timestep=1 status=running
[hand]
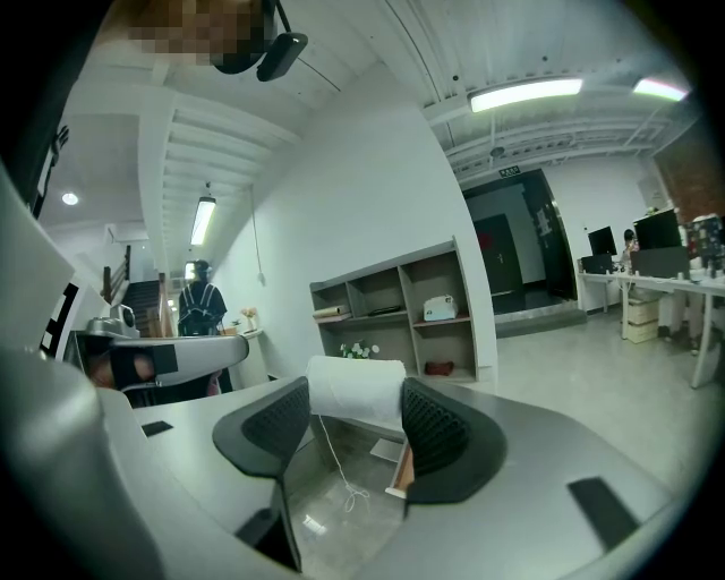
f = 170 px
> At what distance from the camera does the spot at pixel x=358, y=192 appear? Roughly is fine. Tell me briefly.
Approximately 91 centimeters.
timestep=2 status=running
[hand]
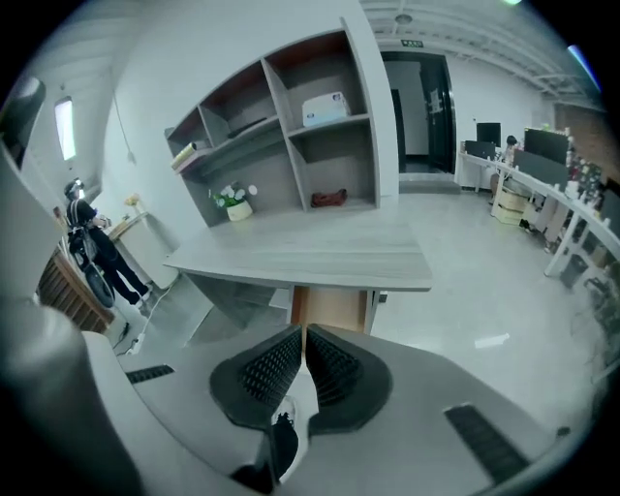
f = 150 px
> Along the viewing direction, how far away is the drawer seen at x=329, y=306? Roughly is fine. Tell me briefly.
Roughly 36 centimeters.
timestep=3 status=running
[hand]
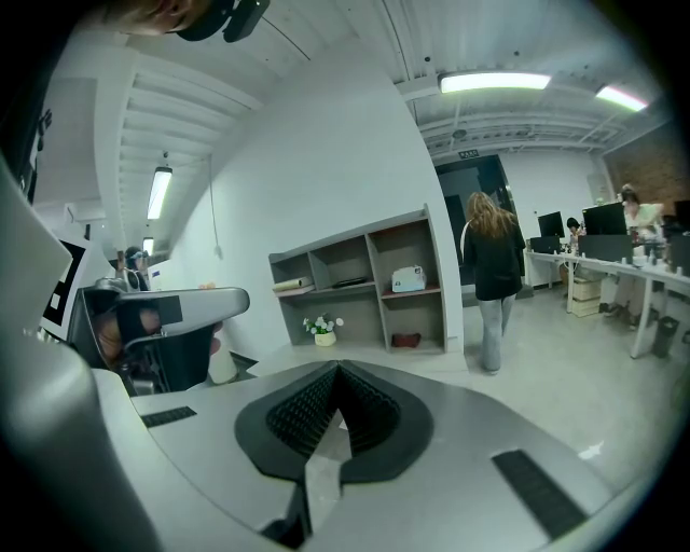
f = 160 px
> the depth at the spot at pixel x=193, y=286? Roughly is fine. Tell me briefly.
Looks like 194 centimeters.
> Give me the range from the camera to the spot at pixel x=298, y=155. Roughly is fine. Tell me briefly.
Approximately 82 centimeters.
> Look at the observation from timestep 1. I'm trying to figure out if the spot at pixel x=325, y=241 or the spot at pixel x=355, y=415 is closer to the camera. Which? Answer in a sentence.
The spot at pixel x=355, y=415 sits closer.
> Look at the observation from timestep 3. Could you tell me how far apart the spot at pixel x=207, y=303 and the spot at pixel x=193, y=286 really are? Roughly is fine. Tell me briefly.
approx 288 centimeters
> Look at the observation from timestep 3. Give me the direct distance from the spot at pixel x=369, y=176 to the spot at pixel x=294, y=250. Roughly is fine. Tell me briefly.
Roughly 58 centimeters.
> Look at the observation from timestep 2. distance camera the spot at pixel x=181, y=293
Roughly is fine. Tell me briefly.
Close to 101 centimeters.
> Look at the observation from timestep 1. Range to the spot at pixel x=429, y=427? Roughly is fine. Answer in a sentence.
It's 7 centimeters away.
